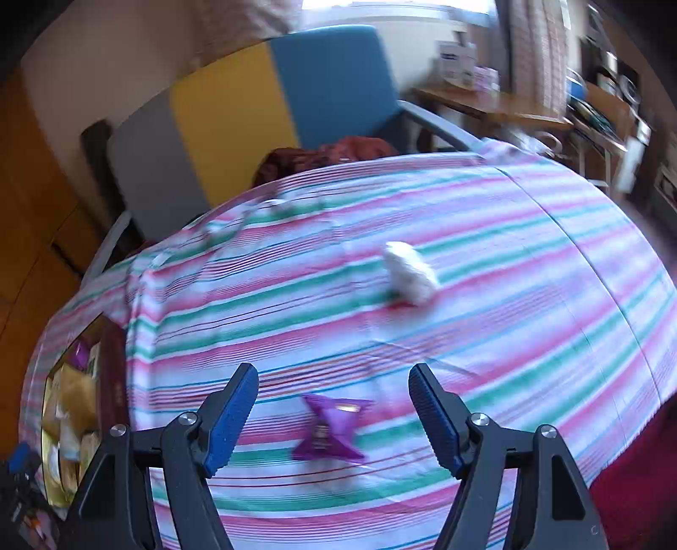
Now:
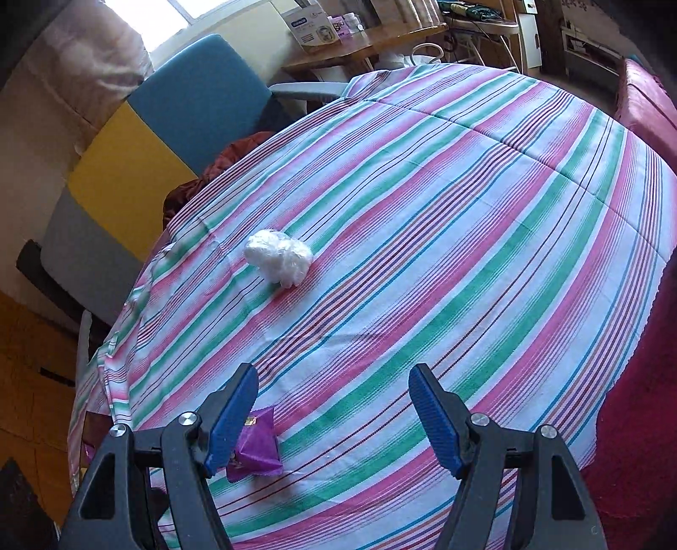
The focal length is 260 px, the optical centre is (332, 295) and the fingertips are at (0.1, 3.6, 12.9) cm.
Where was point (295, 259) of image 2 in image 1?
[426, 283]
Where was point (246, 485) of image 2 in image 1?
[297, 466]
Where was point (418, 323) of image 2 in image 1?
[504, 377]
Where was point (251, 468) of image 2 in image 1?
[333, 452]
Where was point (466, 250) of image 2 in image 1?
[547, 338]
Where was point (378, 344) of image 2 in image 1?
[471, 380]
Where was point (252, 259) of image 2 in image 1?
[388, 264]
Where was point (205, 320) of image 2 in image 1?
[300, 290]
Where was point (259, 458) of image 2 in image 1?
[348, 445]
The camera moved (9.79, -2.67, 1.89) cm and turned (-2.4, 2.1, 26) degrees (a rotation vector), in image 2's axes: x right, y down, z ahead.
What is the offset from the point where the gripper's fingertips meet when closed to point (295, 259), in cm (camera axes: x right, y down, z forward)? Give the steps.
Same point in image 1: (426, 283)
Lens distortion: small
Corrected for the turn = (426, 283) rotated by (2.4, -2.1, -26) degrees = (399, 235)
Disparity in x = 399 - 295 = 104 px
Pixels from centre = 399 - 332 = 67 px
Depth = (focal length * move right - pixels from centre * move ahead) / disparity = (260 * 9.79 - 67 * 1.89) / 104 = (2545.4 - 126.63) / 104 = 2418.77 / 104 = 23.3 cm
Right of the camera = (x - centre x) * depth / focal length = (295 - 332) * 23.3 / 260 = -3.3 cm
Down from the camera = (y - centre y) * depth / focal length = (259 - 295) * 23.3 / 260 = -3.2 cm
From the fingertips = (right, down, depth) - fingertips = (-3.3, -3.2, 23.3) - (0.1, 3.6, 12.9) = (-3.4, -6.8, 10.4) cm
If I closed now, would that point be between the fingertips? no
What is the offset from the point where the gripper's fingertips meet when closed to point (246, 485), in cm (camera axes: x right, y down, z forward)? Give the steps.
Same point in image 1: (297, 466)
Lens distortion: too large to triangulate
Estimated depth ~ 16.5 cm
Right of the camera ~ -7.2 cm
Down from the camera ~ 15.8 cm
From the fingertips = (right, down, depth) - fingertips = (-7.2, 15.8, 16.5) - (0.1, 3.6, 12.9) = (-7.3, 12.2, 3.6) cm
If I closed now, would that point be between the fingertips? no
